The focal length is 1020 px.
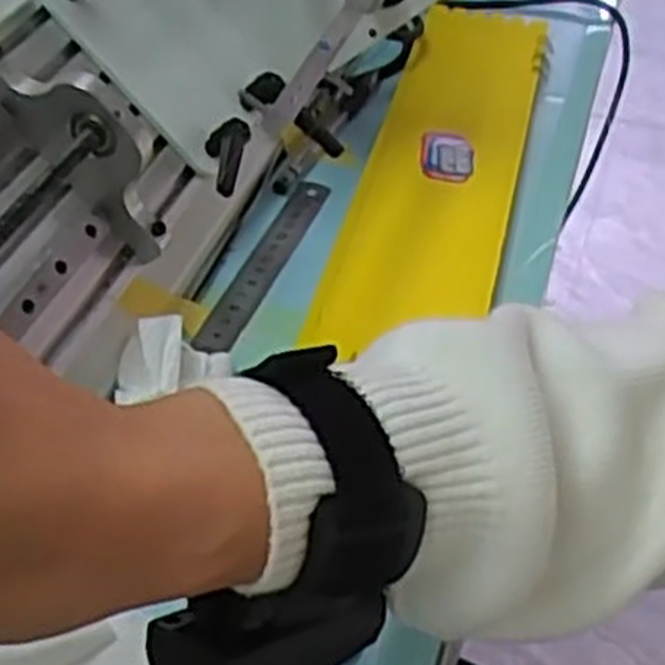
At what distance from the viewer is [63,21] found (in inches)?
18.30

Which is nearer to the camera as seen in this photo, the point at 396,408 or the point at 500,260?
the point at 396,408

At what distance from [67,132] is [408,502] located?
0.23 meters

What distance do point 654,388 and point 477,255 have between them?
0.23m

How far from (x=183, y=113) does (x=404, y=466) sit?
0.28 m

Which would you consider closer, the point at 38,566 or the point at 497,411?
the point at 38,566

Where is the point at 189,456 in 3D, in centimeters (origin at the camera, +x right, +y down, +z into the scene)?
(-3.4, 2.9, 24.2)

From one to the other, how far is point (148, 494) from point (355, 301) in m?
0.28

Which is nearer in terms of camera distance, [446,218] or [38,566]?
[38,566]

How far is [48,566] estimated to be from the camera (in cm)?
21.0

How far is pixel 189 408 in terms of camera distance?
257 millimetres

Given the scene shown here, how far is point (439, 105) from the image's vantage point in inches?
25.37

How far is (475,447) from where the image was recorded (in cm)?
27.9

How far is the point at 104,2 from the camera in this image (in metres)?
0.48

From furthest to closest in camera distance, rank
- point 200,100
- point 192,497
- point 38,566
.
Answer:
1. point 200,100
2. point 192,497
3. point 38,566

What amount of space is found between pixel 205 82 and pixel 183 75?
0.01 meters

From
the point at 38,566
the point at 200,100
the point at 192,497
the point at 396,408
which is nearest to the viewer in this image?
the point at 38,566

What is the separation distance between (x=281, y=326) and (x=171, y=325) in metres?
0.07

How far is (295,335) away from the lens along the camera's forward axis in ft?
1.61

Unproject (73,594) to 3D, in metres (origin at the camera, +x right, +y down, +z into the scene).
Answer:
(-0.055, 0.055, 0.216)

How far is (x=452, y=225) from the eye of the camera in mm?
542

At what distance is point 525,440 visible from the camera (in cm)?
28.0

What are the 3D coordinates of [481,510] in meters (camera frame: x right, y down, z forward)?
(0.039, 0.047, 0.279)
